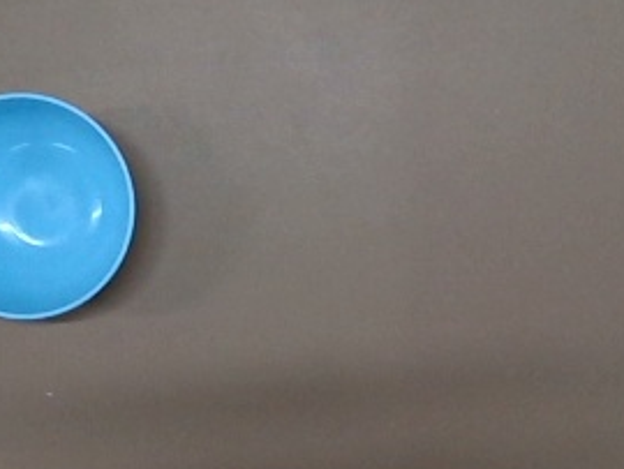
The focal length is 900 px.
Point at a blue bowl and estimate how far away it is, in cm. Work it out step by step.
Location: (24, 206)
Opposite edges: (24, 93), (24, 319)
Size in the image = 319 − 93 = 226 px
Real size ≈ 13.7 cm
Depth = focal length × real size ÷ size in the image = 900 × 13.7 ÷ 226 = 54.6 cm
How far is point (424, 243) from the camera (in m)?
0.577
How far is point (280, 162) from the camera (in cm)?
57.5
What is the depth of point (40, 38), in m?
0.571
